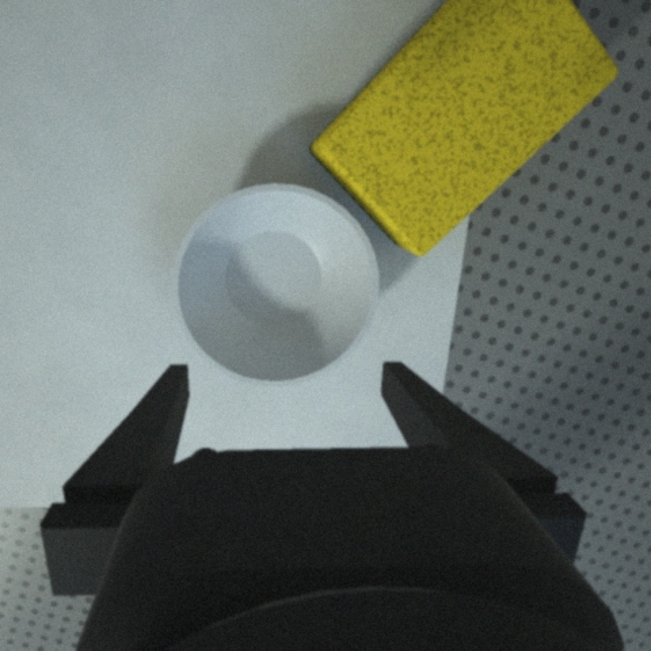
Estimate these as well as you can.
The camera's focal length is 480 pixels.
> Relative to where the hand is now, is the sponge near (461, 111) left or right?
right
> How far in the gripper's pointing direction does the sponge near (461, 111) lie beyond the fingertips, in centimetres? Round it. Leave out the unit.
8
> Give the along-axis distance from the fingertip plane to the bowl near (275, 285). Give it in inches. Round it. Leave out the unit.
4
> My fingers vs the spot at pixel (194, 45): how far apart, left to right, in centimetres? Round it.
left by 3
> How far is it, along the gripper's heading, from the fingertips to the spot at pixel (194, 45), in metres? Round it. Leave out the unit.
0.12
